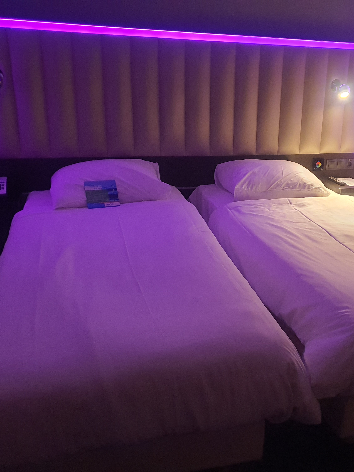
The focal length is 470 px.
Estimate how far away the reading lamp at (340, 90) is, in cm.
328.3
